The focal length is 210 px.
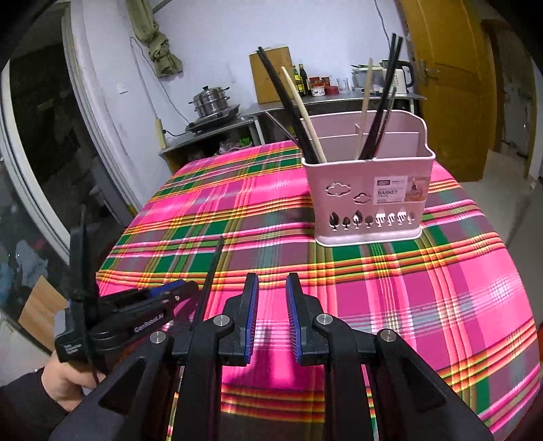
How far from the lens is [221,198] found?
41.0cm

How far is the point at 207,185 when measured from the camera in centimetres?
50.0

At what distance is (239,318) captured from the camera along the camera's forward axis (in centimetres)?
8.3

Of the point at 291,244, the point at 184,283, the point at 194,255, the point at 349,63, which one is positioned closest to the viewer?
the point at 184,283

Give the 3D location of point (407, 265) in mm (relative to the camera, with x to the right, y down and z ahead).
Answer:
(156, 42, 198)

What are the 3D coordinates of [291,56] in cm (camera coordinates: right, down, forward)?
(15.4, -128.2, 116.1)

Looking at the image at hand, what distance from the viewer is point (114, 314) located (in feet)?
0.392

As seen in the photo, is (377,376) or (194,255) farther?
(194,255)

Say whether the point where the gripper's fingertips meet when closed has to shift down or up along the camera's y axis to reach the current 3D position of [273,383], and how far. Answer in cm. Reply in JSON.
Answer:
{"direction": "down", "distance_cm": 10.2}

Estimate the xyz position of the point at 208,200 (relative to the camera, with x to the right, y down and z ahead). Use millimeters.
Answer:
(-131, -58, 430)

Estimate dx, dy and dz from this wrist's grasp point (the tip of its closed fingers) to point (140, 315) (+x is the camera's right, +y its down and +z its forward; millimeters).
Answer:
(-103, 33, 2)

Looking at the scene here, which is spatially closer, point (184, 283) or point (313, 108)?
point (184, 283)

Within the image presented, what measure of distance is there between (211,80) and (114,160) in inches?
39.03

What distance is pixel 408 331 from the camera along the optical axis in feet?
0.482

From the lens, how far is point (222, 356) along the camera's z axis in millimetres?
64

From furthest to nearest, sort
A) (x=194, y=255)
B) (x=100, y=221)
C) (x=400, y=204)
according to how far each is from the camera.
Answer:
(x=100, y=221) > (x=194, y=255) > (x=400, y=204)

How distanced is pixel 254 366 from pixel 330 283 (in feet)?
0.384

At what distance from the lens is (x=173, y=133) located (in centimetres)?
143.9

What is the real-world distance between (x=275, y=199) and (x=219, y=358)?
316mm

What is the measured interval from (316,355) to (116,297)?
0.213m

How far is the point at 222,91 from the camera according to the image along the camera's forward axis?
1.212 m

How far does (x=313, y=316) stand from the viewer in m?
0.083

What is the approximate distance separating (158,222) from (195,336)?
1.387ft

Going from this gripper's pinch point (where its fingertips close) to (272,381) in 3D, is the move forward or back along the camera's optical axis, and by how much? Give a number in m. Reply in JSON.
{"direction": "forward", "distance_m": 0.021}

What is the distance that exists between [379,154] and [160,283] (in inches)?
13.77

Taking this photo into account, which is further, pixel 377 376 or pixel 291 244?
pixel 291 244

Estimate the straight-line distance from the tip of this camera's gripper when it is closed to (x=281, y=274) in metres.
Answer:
0.114
